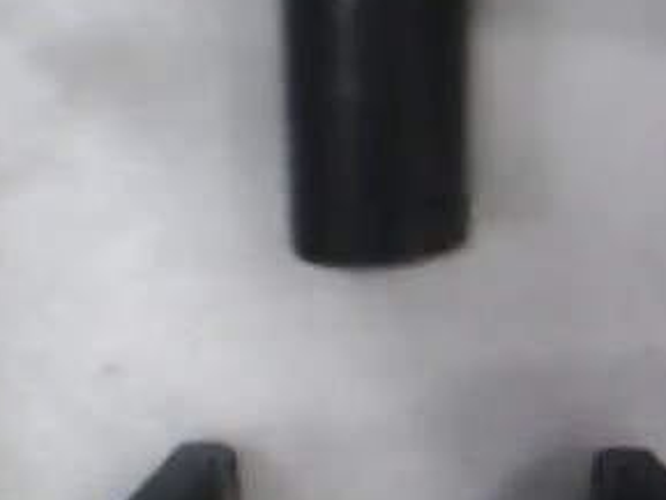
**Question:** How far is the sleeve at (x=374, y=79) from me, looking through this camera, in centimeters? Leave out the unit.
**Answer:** 10.1

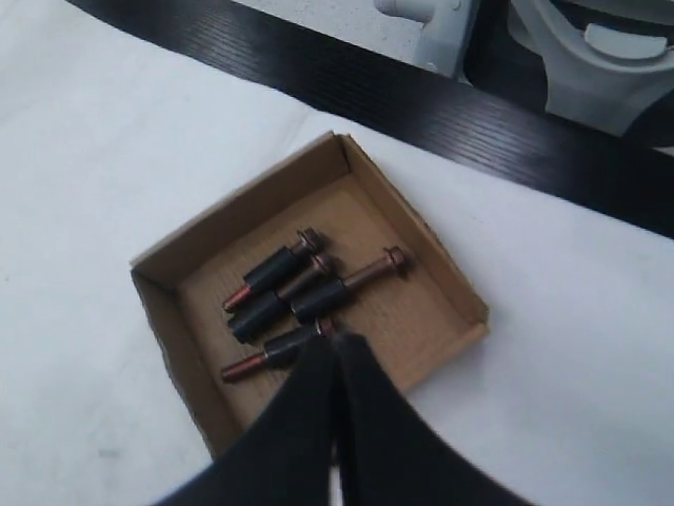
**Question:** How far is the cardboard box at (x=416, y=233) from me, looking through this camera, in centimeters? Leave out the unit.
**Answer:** 29.2

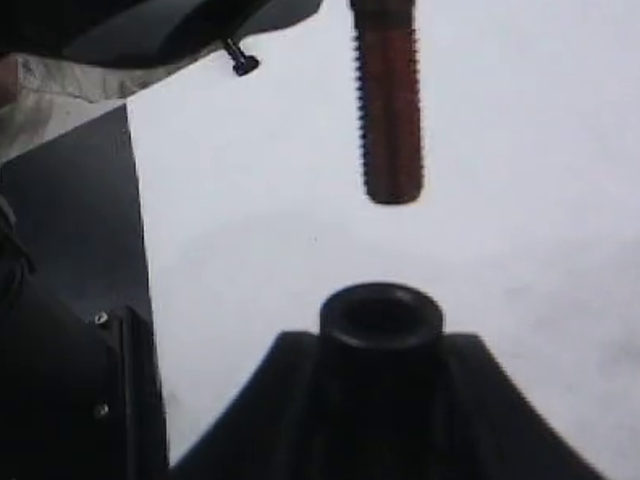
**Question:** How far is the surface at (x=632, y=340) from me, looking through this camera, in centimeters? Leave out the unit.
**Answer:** 36.4

